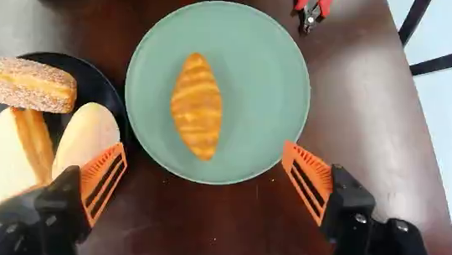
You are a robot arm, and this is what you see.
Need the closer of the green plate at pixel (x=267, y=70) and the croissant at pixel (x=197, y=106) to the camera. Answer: The croissant, I think.
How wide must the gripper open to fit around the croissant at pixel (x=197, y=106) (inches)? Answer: The croissant at pixel (x=197, y=106): about 2.7 in.
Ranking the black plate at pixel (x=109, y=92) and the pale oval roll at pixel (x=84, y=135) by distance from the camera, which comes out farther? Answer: My answer is the black plate.
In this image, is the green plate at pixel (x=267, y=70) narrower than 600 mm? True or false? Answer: true
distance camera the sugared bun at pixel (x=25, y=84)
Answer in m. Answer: Depth: 0.246 m.
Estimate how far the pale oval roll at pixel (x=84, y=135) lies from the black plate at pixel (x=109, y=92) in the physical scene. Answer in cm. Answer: Looks like 7.7 cm.
